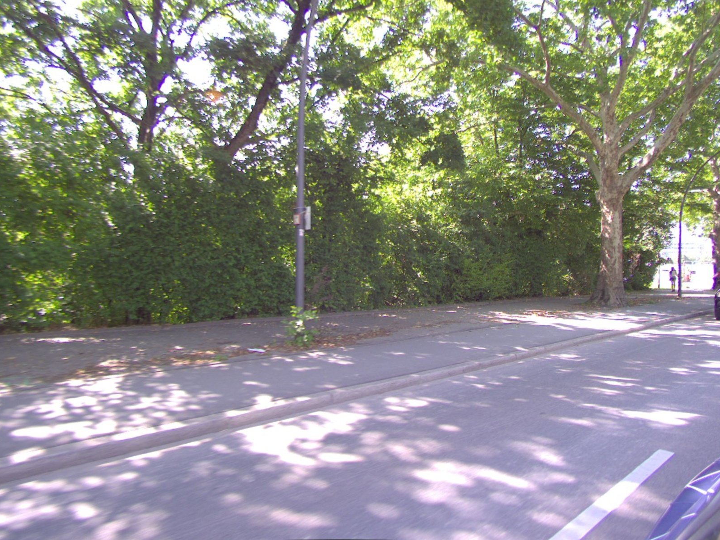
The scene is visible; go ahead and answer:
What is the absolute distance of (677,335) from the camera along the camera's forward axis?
1101cm

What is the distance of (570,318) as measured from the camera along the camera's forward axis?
523 inches

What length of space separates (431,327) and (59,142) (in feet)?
28.1

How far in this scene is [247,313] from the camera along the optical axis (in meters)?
11.8

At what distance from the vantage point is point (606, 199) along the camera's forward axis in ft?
60.3

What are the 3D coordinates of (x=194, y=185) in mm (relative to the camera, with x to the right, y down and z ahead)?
(-3640, -1795, 9668)

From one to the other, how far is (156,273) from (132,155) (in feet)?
7.95

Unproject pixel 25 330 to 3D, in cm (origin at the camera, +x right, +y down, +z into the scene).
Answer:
(-657, 113, 851)

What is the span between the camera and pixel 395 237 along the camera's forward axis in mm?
15464

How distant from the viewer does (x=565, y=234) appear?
75.1ft

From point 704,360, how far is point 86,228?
461 inches

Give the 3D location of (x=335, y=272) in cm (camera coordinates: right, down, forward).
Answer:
(-69, 6, 1243)

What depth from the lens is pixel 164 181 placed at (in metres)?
9.42

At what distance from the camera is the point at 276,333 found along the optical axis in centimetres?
927

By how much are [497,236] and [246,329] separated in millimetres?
12345

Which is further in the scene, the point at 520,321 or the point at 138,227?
the point at 520,321

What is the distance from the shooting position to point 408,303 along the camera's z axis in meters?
15.4

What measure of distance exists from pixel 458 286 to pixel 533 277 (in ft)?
18.2

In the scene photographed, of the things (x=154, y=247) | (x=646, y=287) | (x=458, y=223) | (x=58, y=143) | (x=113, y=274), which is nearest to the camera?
(x=58, y=143)

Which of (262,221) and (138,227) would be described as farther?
(262,221)

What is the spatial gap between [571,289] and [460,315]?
14.1 meters

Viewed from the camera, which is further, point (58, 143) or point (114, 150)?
point (114, 150)

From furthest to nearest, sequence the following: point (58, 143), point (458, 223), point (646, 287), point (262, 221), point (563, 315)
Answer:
point (646, 287), point (458, 223), point (563, 315), point (262, 221), point (58, 143)
